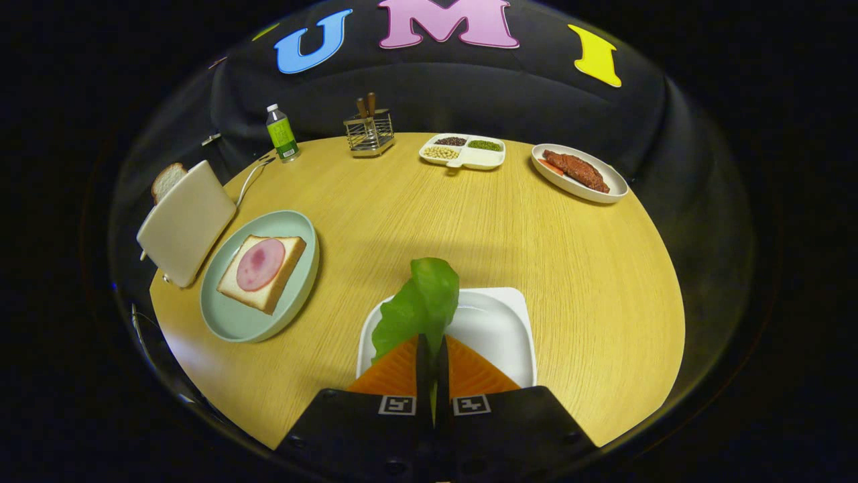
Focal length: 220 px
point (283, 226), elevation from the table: 1.7 cm
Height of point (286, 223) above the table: 2.1 cm
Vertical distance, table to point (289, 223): 2.1 cm
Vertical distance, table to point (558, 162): 3.2 cm
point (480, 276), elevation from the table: 0.0 cm
